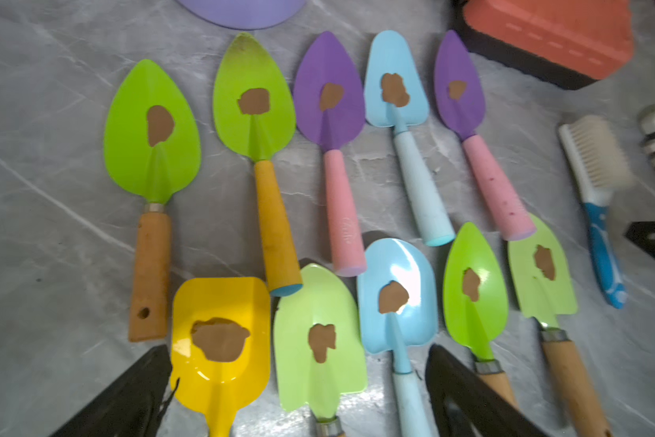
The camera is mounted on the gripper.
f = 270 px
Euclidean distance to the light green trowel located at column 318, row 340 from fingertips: 5.0 inches
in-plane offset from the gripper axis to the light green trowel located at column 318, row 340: right by 0.7 inches and down by 3.7 inches
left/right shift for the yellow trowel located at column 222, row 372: left by 2.1 inches
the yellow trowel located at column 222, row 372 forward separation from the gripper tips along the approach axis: 2.4 inches
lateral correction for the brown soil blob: left by 2.1 inches
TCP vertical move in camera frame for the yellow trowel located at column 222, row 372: down
